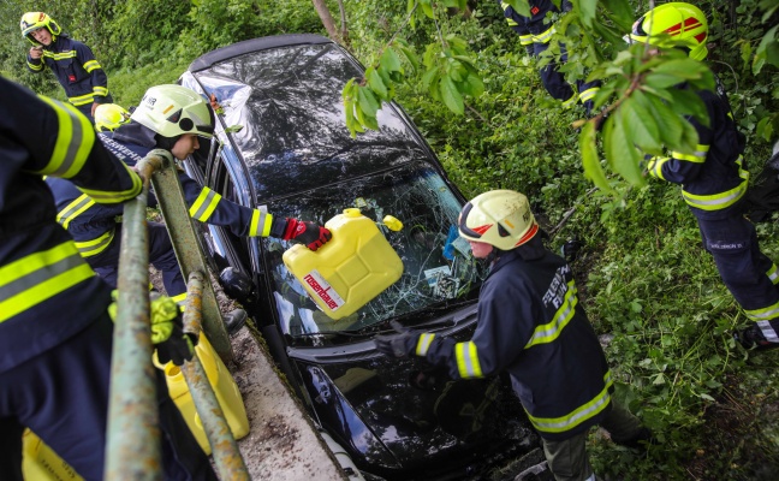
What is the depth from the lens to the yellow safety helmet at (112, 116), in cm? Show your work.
Opposite edges: (93, 117), (129, 117)
True size parallel to the image plane: about 26.2 cm
Apparent size = 129 - 93 = 36 px
Focal length: about 580 px
Depth = focal length * true size / apparent size = 580 * 26.2 / 36 = 422.1 cm
